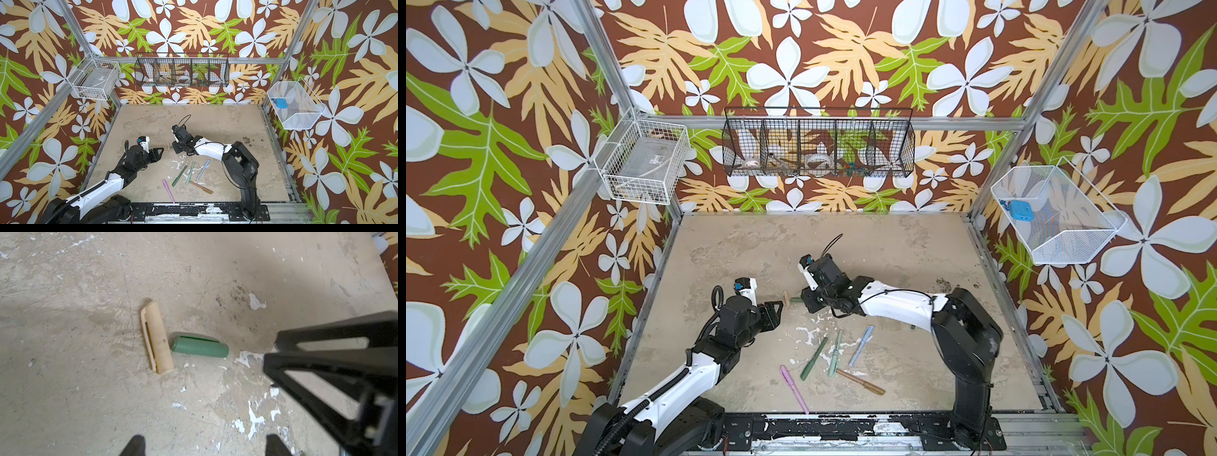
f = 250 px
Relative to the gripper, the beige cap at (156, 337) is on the left.
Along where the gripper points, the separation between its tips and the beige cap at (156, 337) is 109 mm.
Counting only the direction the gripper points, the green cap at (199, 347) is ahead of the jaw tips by 122 mm.
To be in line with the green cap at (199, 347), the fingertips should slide 3 mm left.
